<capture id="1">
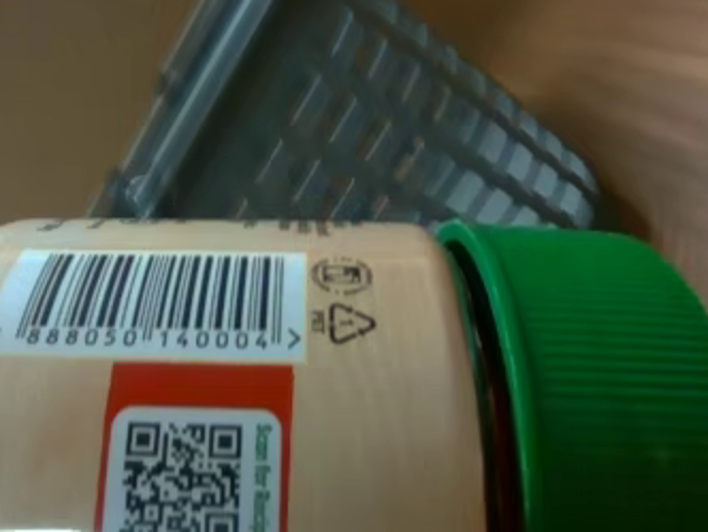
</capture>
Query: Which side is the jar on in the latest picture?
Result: left
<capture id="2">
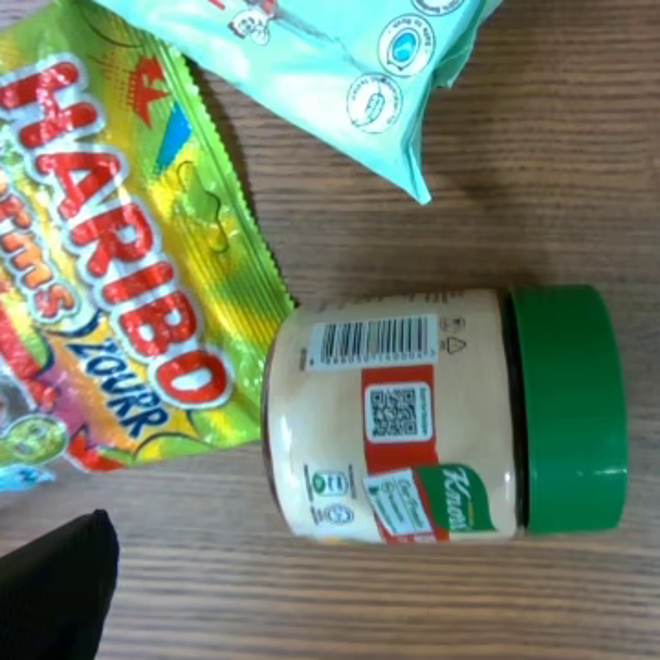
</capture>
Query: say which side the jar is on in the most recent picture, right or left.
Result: right
